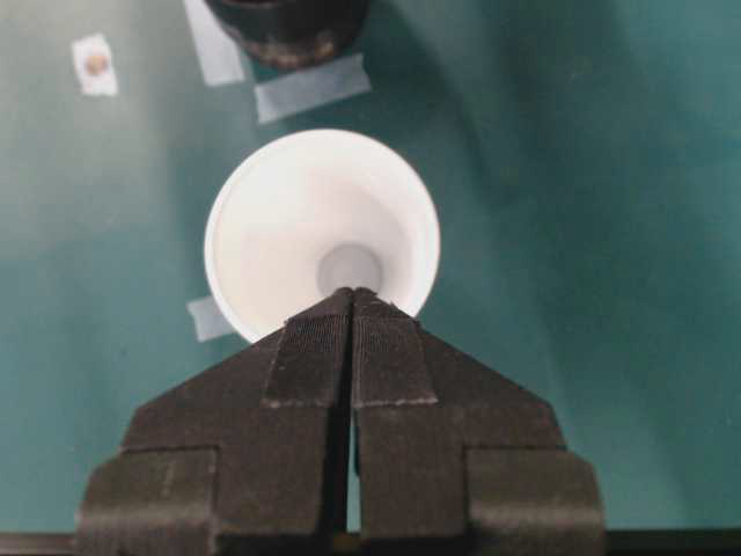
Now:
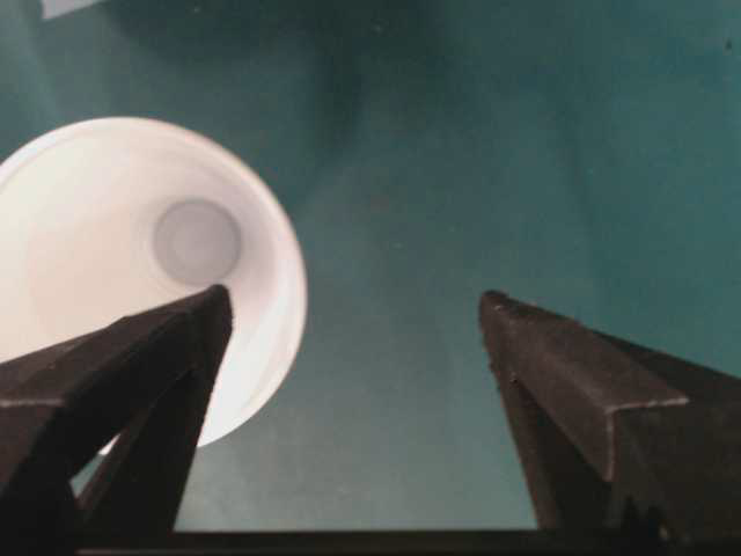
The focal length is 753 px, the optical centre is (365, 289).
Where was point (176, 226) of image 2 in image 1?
[336, 262]
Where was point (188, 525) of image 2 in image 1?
hidden
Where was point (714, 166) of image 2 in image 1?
out of view
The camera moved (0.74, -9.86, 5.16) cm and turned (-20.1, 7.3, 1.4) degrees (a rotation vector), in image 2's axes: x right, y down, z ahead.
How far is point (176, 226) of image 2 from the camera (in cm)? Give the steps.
In image 1: (336, 262)
Lens distortion: small
With the camera's turn undone = (336, 262) rotated by (20.1, -7.3, -1.4) degrees = (227, -18)
Parallax in y = -18 - 226 = -244 px
Pixels from centre = -18 - 289 = -307 px
Depth = (focal length * move down - pixels from centre * move ahead) / parallax = (753 * (-9.86) - (-307) * 5.16) / (-244) = (-7424.58 - (-1584.12)) / (-244) = -5840.46 / (-244) = 23.9 cm
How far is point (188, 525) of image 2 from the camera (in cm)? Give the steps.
In image 1: hidden, so can't triangulate
Estimated depth ≈ 26.5 cm
